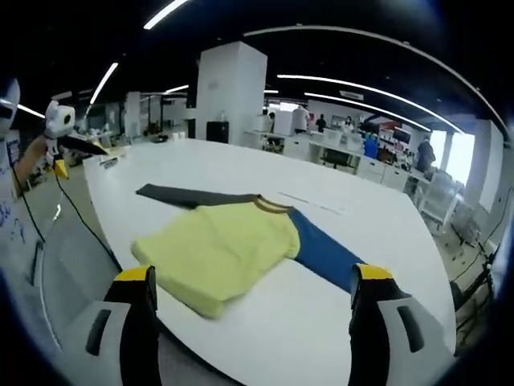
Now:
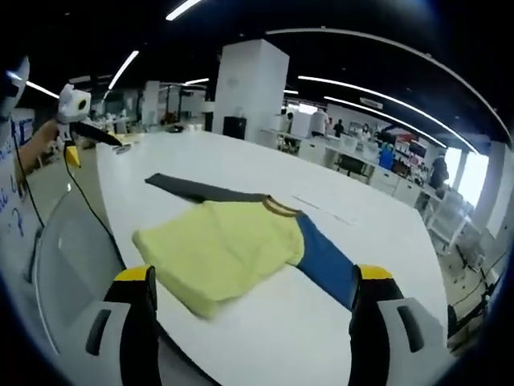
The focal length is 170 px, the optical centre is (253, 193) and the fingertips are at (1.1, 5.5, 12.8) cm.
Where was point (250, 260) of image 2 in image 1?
[249, 258]
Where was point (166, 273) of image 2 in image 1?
[168, 279]
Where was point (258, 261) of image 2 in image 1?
[257, 258]
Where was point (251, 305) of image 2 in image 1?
[255, 301]
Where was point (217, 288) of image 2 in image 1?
[219, 288]
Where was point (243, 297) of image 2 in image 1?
[246, 294]
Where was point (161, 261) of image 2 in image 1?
[161, 268]
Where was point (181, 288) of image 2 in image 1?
[184, 292]
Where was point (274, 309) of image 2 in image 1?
[277, 302]
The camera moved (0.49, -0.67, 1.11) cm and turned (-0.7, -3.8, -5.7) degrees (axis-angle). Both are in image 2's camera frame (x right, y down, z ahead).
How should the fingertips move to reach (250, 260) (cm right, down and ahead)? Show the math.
Match in image 1: (249, 258)
Lens distortion: small
With the camera's turn undone = (249, 258) rotated by (0.7, 3.8, 5.7) degrees = (254, 255)
Parallax in y = 255 − 260 = -5 px, too small to triangulate
Depth ≈ 33.4 cm
Right of the camera ≈ -0.5 cm
Down from the camera ≈ 13.7 cm
From the fingertips = (right, down, depth) − fingertips = (-0.5, 13.7, 33.4) − (1.1, 5.5, 12.8) = (-1.6, 8.2, 20.6) cm
Between the fingers? no
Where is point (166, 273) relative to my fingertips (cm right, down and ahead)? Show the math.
Match in image 1: (168, 279)
Lens distortion: too large to triangulate
Depth ≈ 25.8 cm
Right of the camera ≈ -15.9 cm
Down from the camera ≈ 14.7 cm
From the fingertips = (right, down, depth) − fingertips = (-15.9, 14.7, 25.8) − (1.1, 5.5, 12.8) = (-17.0, 9.2, 13.0) cm
Between the fingers? no
